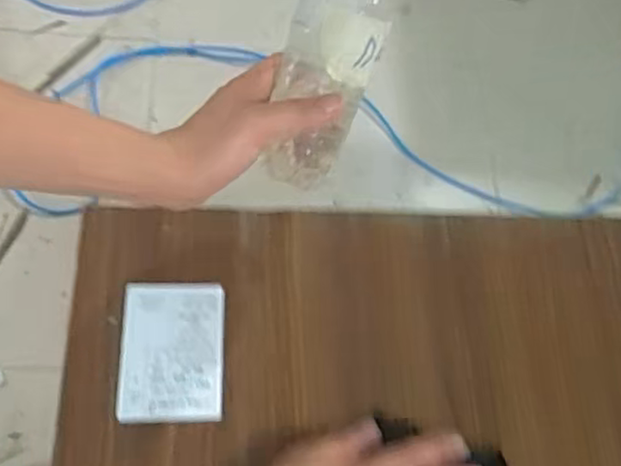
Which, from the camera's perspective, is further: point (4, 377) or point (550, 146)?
point (550, 146)

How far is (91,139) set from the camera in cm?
41.3

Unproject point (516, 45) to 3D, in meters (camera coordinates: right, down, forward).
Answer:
(0.524, -0.477, 1.711)

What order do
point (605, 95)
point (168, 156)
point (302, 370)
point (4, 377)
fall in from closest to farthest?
1. point (168, 156)
2. point (302, 370)
3. point (4, 377)
4. point (605, 95)

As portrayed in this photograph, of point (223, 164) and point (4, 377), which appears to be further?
point (4, 377)

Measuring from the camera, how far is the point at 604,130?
1.658 m

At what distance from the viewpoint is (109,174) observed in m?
0.431

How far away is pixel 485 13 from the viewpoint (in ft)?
5.696

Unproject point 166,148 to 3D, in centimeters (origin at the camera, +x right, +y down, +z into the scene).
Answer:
(-9.3, -5.4, 44.1)

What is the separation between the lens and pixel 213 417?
511mm

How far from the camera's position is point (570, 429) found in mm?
494

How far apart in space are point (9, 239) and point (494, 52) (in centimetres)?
122.2

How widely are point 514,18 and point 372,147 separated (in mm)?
559

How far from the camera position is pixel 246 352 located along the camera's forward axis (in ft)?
1.742

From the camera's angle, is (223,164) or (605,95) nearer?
(223,164)

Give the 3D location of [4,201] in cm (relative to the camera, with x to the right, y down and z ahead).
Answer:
(-63.0, -6.5, 142.6)

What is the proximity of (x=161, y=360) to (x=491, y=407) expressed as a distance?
0.254 m

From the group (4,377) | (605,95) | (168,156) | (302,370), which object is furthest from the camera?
(605,95)

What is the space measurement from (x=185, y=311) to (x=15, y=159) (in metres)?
0.192

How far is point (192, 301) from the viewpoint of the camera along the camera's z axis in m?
0.548

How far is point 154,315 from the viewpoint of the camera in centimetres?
53.8

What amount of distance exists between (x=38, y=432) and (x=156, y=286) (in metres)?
0.879

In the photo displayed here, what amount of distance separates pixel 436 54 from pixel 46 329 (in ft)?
3.715
